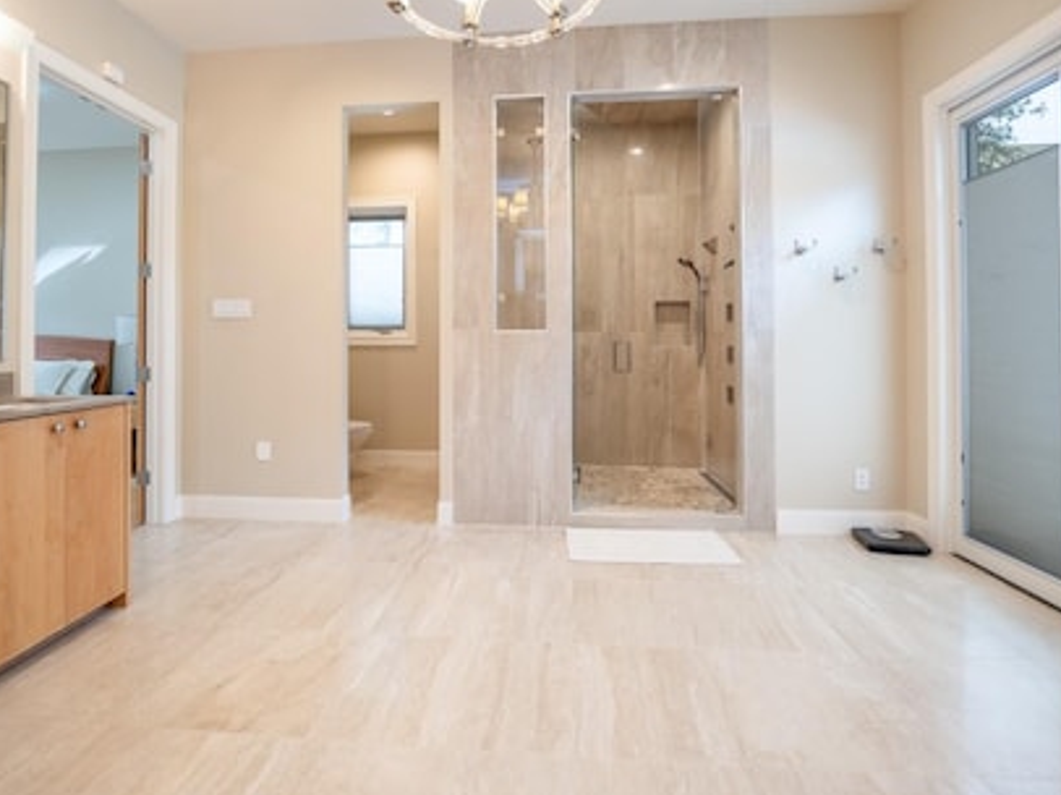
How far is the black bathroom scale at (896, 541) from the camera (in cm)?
286.1
